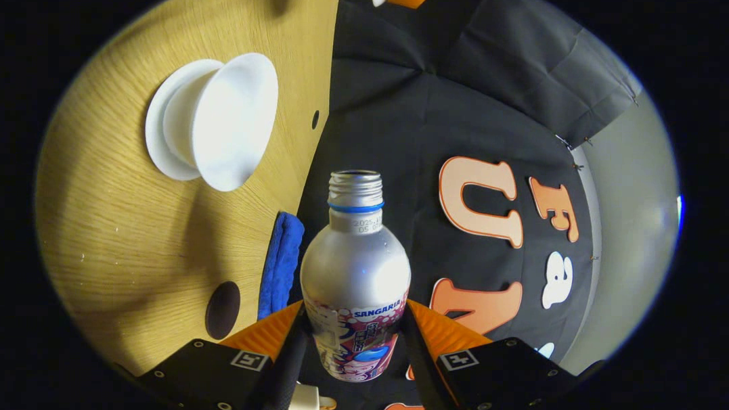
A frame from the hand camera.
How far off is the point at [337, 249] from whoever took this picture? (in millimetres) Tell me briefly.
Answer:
From the lens, the point at [337, 249] is about 97mm away.
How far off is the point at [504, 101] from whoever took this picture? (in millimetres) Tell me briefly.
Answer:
From the lens, the point at [504, 101] is about 672mm away.
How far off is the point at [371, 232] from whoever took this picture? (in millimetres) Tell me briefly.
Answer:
From the lens, the point at [371, 232] is about 101mm away.
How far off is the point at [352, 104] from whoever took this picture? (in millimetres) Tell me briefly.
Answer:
From the lens, the point at [352, 104] is about 624mm away.
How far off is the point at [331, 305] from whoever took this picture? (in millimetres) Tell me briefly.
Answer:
From the lens, the point at [331, 305] is about 93mm away.
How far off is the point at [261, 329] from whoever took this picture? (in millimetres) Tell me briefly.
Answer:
From the lens, the point at [261, 329] is about 91mm away.
